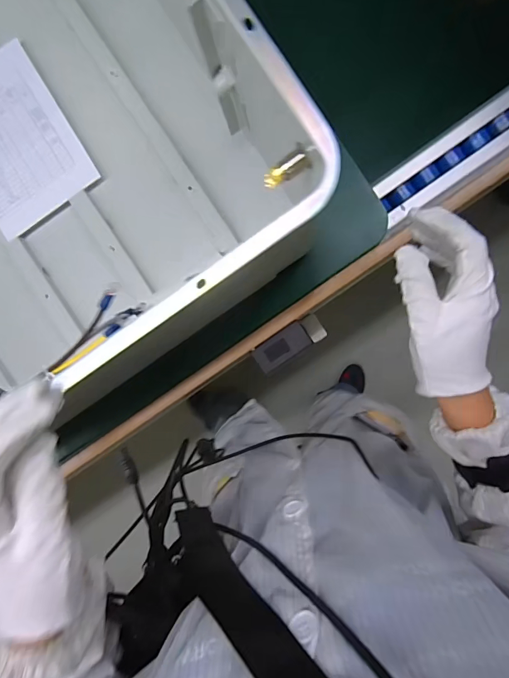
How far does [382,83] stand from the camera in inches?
37.67

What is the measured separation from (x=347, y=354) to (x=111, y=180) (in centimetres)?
90.9

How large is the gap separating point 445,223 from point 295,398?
1.04 m

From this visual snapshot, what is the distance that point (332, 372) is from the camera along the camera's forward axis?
4.162 ft

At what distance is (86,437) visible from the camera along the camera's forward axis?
584 millimetres

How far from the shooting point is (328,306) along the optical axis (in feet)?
4.04

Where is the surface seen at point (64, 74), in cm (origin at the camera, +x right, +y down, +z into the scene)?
(-24.1, -33.3, 51.8)

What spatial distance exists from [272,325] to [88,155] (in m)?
0.32

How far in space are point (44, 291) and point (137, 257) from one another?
0.14m

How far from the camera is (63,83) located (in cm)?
51.9

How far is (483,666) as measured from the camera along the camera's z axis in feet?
0.61

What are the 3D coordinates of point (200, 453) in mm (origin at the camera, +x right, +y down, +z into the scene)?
(-81, 175, 582)

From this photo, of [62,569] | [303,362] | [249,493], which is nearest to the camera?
[62,569]

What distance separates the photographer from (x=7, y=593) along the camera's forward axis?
193mm

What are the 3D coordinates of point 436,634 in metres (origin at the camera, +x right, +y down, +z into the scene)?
(0.098, 0.160, 0.201)

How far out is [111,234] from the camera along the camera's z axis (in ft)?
1.69

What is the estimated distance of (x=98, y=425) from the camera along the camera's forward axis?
0.59 m

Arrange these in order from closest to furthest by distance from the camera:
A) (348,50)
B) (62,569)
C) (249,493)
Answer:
(62,569) < (249,493) < (348,50)

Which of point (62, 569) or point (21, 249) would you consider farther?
point (21, 249)

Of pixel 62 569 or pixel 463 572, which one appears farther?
pixel 463 572

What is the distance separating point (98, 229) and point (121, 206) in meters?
0.04

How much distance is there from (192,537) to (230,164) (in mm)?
437

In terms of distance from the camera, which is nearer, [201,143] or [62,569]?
[62,569]
